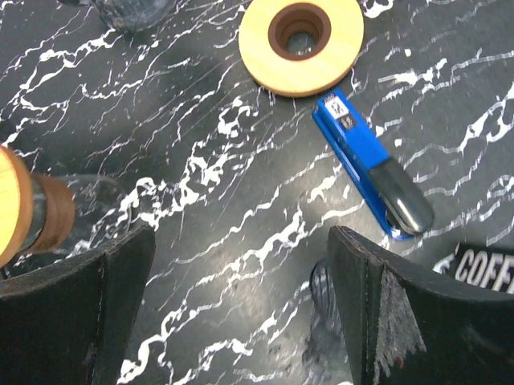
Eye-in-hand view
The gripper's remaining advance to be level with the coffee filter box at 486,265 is 2.0 centimetres.
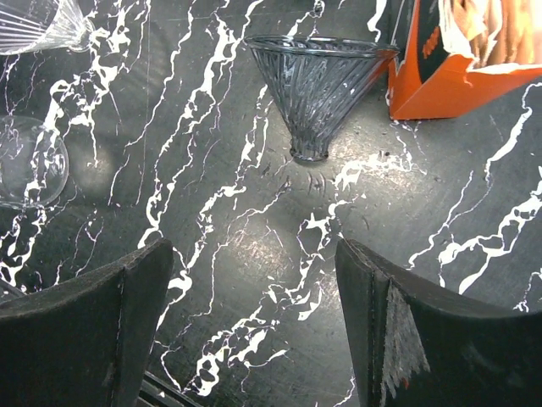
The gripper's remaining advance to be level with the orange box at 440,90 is 8.6 centimetres.
